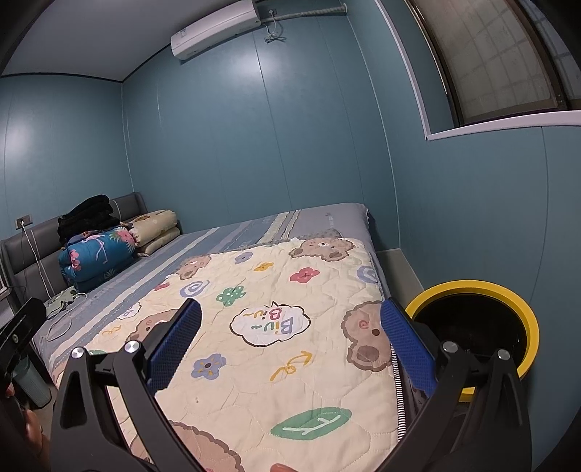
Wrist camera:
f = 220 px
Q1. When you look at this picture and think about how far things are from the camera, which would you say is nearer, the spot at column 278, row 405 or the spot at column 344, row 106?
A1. The spot at column 278, row 405

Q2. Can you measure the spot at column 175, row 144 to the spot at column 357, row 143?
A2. 1.74 m

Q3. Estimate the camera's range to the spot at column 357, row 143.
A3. 1.60 m

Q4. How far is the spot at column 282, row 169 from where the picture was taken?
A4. 1.79 m

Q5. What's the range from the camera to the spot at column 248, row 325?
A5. 0.48 m

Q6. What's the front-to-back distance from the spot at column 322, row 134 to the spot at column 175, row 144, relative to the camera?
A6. 0.28 m

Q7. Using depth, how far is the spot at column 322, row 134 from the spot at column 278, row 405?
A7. 1.75 m

